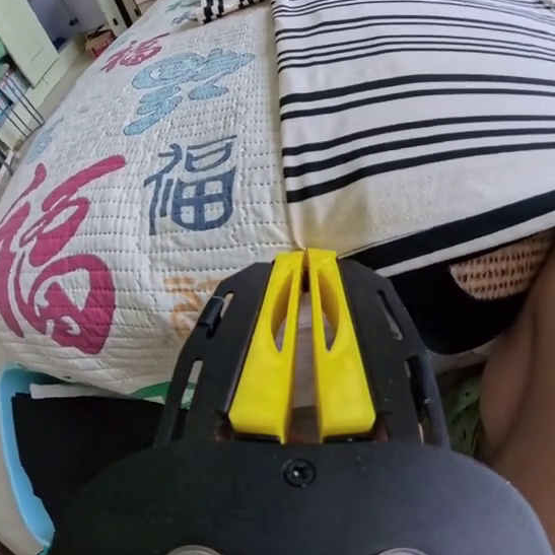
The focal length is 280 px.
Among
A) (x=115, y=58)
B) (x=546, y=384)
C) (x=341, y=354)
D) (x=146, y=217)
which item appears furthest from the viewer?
(x=115, y=58)

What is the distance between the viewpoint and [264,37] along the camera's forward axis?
0.976ft

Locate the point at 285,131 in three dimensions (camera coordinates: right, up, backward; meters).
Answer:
(0.005, 0.115, -0.206)

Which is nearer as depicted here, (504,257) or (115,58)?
(504,257)

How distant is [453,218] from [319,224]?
89mm

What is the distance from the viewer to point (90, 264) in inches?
8.05

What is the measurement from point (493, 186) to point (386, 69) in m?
0.155

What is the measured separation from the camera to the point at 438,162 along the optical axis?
0.544 ft

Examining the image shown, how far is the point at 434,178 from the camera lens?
164 mm

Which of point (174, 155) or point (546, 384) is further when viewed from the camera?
point (174, 155)

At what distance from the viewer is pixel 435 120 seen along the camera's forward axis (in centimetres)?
17.8

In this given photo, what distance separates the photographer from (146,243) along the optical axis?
20.8 centimetres

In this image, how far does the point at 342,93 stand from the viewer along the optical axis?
0.690ft

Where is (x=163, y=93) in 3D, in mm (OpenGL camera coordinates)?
(-140, 211, -277)

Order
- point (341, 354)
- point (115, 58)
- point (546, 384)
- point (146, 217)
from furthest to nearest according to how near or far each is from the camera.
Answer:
point (115, 58) > point (146, 217) > point (546, 384) > point (341, 354)

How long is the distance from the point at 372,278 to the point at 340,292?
0.015 m

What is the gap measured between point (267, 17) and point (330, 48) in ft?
0.577

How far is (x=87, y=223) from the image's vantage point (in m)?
0.210

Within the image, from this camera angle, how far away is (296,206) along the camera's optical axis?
19.2 cm

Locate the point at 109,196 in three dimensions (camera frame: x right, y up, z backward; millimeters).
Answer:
(-148, 66, -218)

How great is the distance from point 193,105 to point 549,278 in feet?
1.174

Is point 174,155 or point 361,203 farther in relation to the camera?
point 174,155

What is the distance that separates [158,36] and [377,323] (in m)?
0.583
